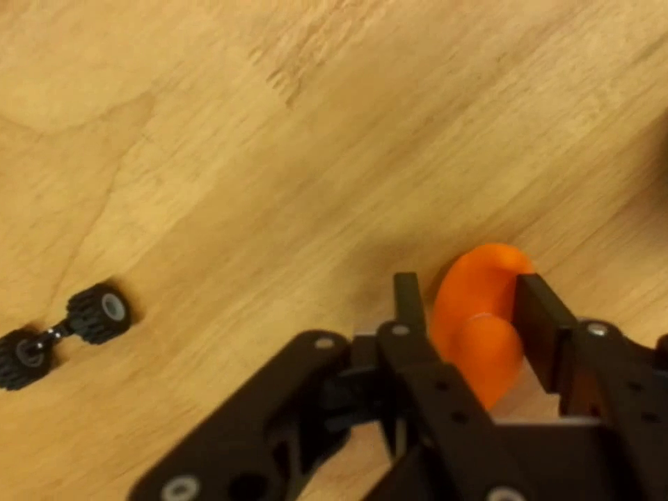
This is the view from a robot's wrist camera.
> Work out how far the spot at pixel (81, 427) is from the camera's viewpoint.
8.5 in.
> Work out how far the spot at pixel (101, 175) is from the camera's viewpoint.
7.5 in.
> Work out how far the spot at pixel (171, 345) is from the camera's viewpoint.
8.1 in.
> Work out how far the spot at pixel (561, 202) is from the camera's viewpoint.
7.2 in.
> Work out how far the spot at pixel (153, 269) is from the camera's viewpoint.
7.8 in.
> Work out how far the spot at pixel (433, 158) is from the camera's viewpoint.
7.2 in.
